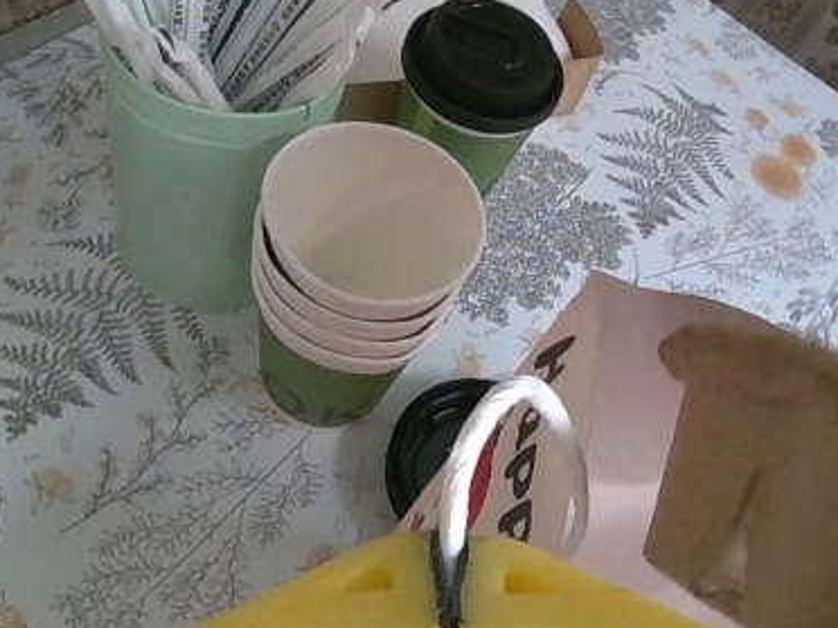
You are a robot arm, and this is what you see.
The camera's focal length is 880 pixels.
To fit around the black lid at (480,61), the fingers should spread 8.6cm.
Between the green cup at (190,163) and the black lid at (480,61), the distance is 16.4cm.
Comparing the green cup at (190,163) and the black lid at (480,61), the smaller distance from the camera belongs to the green cup.
